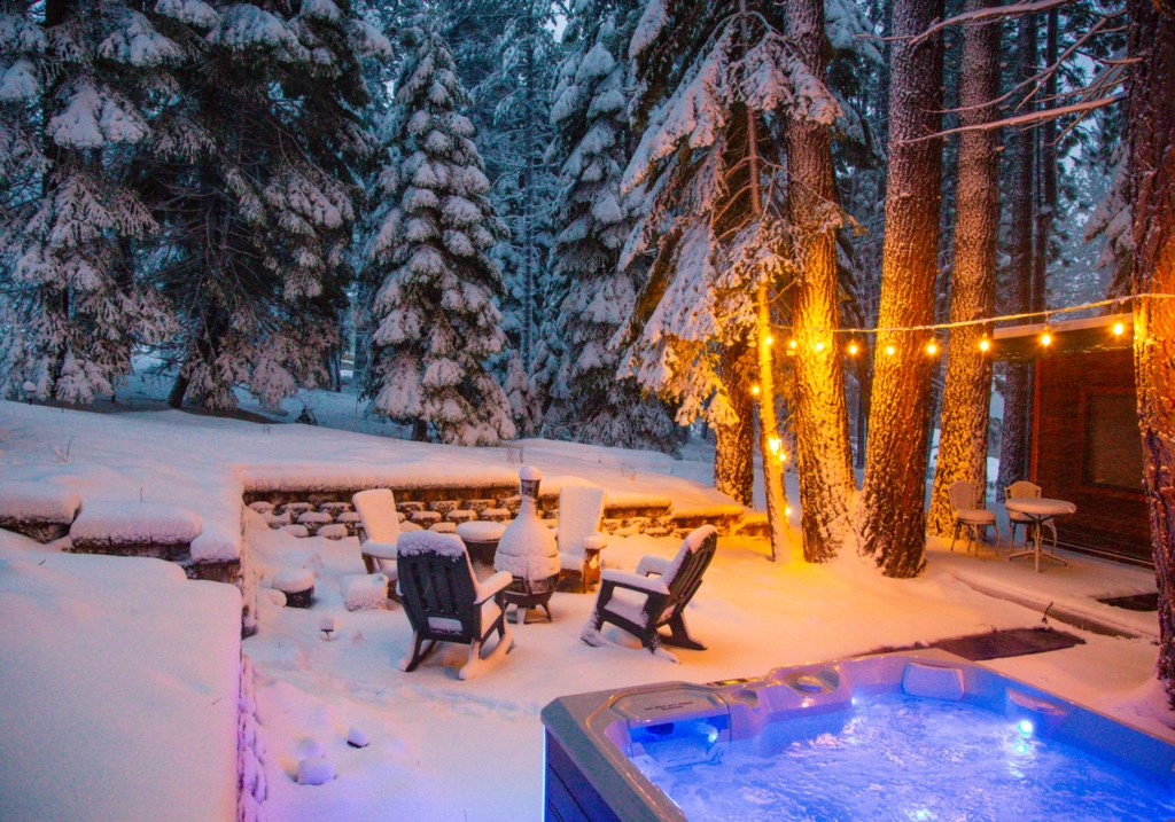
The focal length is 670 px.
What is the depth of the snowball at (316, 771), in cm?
299.4
